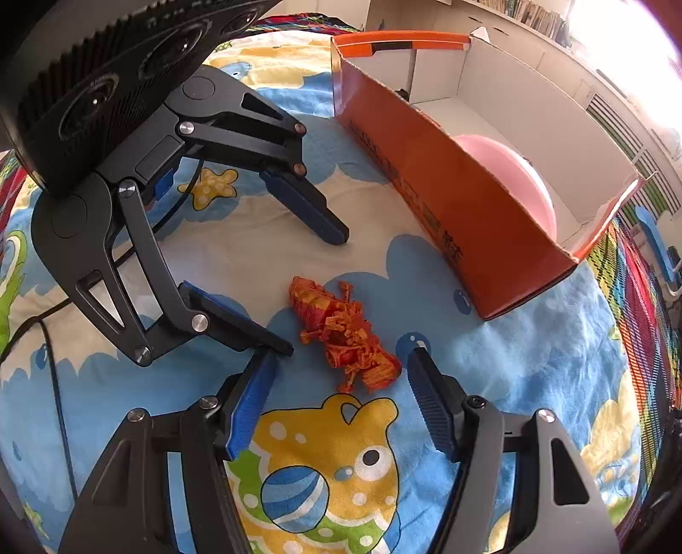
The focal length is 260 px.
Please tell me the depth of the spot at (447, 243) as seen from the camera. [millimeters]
137 mm
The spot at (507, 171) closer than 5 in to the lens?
yep
